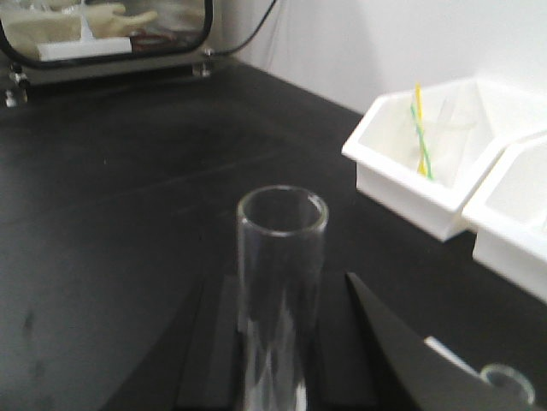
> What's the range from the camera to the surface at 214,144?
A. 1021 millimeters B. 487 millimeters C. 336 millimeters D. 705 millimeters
D
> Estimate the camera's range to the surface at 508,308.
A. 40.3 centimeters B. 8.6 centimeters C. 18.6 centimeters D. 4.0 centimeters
A
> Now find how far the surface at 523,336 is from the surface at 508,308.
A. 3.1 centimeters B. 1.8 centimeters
A
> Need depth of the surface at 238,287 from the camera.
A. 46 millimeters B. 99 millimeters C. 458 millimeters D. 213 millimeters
B
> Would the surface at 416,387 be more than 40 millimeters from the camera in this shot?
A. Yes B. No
A
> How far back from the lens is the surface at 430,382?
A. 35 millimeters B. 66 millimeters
B
